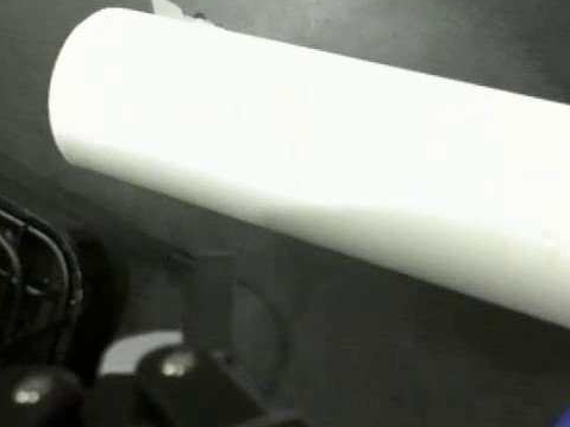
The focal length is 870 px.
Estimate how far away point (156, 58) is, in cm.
30.1
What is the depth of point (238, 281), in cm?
36.5
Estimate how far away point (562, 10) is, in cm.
30.4
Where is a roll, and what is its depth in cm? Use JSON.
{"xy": [475, 186], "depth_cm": 24.9}
